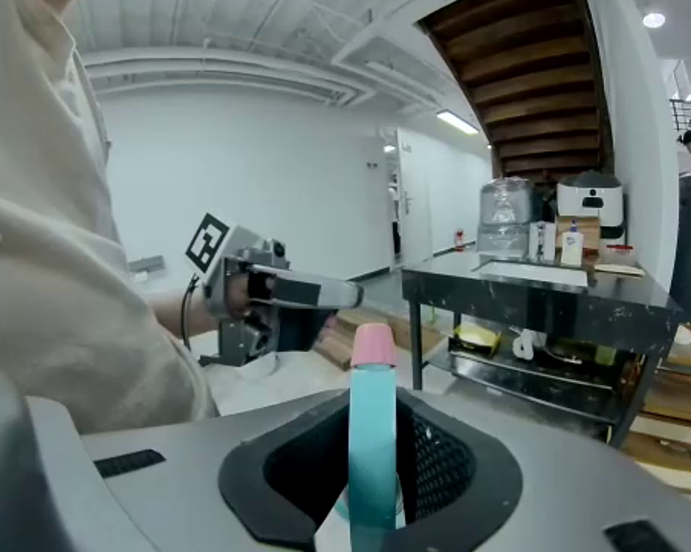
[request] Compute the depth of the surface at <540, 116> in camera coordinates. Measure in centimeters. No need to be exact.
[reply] It's roughly 157 centimeters from the lens.
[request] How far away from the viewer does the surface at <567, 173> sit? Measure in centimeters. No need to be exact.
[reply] Somewhere near 183 centimeters.
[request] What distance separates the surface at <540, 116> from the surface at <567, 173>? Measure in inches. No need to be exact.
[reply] Close to 31 inches.
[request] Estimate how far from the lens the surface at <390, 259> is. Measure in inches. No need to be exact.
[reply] Approximately 126 inches.
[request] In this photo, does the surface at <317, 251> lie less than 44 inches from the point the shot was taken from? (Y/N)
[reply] N
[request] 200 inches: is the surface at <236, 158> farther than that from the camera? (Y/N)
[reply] N
